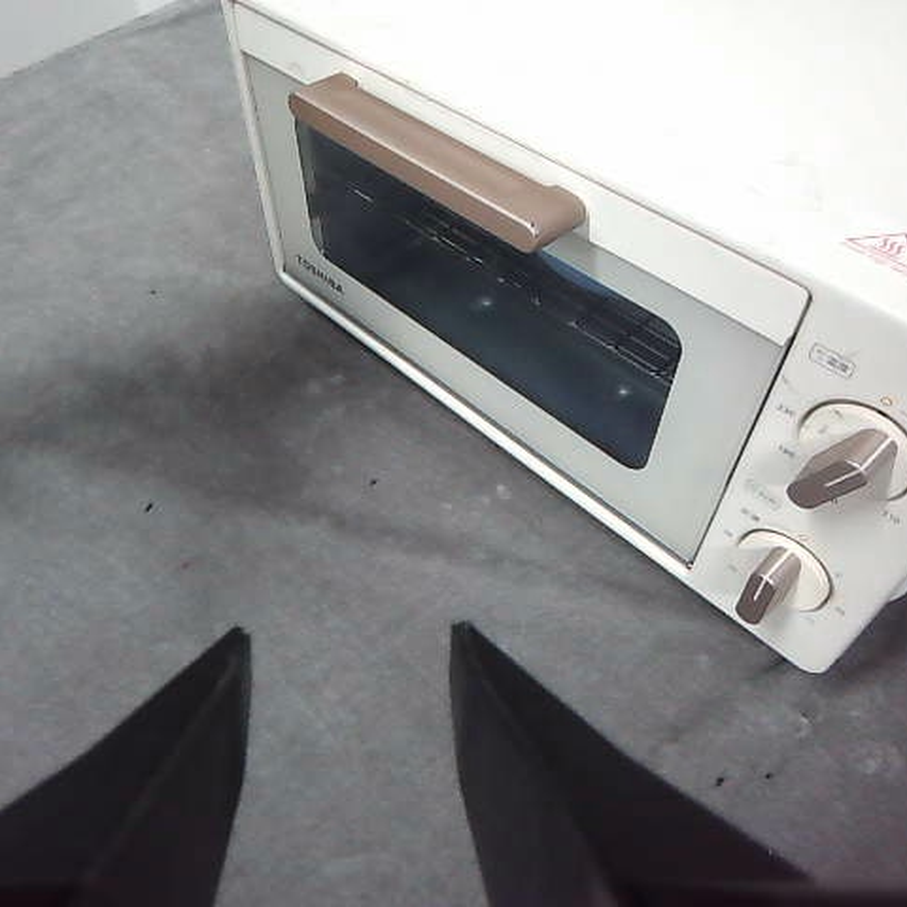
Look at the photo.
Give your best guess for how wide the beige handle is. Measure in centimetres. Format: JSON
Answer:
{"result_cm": 2.4}
